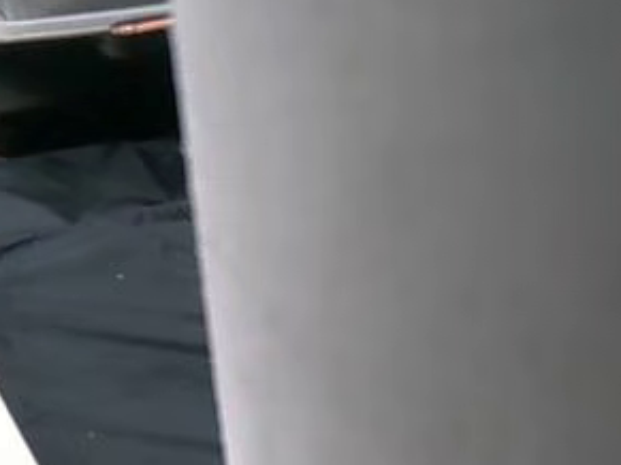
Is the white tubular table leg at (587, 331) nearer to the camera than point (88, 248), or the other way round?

white tubular table leg at (587, 331)

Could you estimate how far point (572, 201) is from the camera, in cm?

4.0

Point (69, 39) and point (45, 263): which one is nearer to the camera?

point (45, 263)

